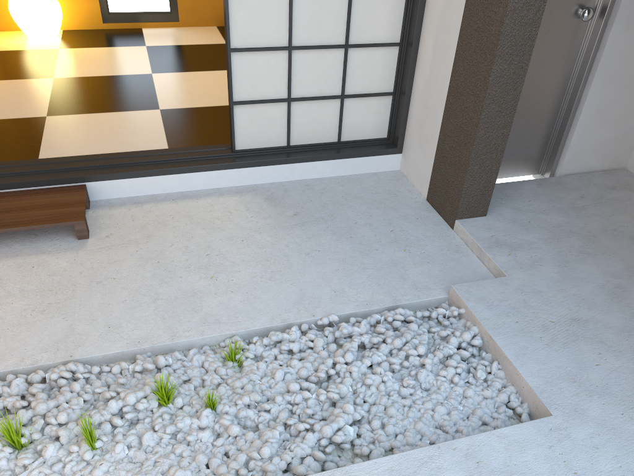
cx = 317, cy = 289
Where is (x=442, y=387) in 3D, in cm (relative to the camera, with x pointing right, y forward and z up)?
(45, 196, -35)

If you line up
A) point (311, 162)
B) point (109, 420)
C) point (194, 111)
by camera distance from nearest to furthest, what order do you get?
1. point (109, 420)
2. point (311, 162)
3. point (194, 111)

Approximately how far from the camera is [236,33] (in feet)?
8.61

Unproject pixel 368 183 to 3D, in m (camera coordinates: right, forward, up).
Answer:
(0.29, 3.11, 0.61)

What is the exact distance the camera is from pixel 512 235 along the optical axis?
2.64m

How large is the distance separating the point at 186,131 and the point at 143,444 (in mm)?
2081

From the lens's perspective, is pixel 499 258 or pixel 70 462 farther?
pixel 499 258

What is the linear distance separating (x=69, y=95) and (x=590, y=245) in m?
3.25

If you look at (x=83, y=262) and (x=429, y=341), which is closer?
(x=429, y=341)

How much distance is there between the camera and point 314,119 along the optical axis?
9.90ft

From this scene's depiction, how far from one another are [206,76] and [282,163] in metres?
1.44

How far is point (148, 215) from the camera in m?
2.73

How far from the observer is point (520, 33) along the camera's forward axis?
7.24 feet

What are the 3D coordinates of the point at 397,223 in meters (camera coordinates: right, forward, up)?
(0.41, 2.79, 0.34)

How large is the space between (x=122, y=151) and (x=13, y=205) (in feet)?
2.16

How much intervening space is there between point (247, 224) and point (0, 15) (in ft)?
11.5

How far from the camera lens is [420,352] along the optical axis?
205 centimetres

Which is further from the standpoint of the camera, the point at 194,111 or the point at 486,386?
the point at 194,111

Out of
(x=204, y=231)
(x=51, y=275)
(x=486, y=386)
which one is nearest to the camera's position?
(x=486, y=386)

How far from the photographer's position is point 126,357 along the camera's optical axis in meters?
2.03

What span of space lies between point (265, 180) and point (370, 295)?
42.8 inches

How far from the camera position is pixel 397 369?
1999 mm

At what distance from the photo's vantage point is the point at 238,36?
8.65 ft
